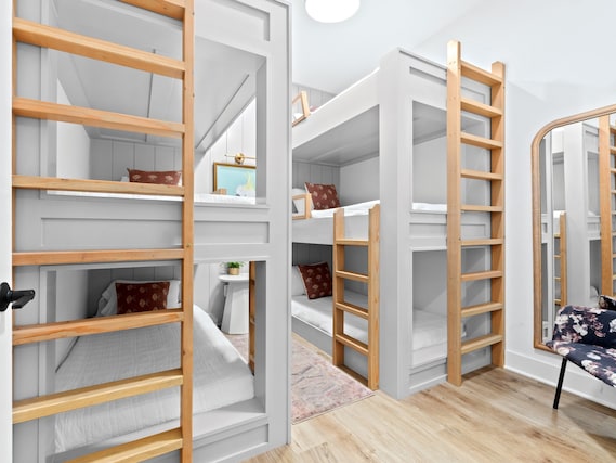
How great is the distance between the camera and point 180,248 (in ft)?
4.13

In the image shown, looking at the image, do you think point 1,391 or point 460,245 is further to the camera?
point 460,245

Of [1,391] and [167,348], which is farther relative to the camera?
[167,348]

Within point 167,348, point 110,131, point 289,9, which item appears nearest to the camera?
point 289,9

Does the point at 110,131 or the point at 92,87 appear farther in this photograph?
the point at 110,131

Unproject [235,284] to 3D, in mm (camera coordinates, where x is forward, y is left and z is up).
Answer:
(3302, 761, -555)

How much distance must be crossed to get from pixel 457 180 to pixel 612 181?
2.70 ft

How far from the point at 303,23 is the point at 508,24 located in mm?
1687

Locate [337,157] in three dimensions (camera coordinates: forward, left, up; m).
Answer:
(4.06, -0.37, 0.94)

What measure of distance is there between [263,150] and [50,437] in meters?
1.43

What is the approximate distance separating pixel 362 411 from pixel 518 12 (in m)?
3.04

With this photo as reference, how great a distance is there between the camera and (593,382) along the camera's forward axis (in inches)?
78.7

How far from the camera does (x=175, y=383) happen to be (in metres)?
1.18

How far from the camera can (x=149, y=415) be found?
55.0 inches

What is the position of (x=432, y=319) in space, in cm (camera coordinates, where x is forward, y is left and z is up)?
(276, -107, -75)

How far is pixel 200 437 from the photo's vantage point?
1.38 meters

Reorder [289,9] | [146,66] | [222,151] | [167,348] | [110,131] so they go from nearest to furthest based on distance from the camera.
1. [146,66]
2. [289,9]
3. [167,348]
4. [110,131]
5. [222,151]

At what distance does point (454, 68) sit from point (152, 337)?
283 cm

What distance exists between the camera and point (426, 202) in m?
3.26

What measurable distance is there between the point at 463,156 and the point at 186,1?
2520mm

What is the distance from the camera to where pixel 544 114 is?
2281 mm

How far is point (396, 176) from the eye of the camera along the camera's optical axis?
2074 millimetres

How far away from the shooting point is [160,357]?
74.9 inches
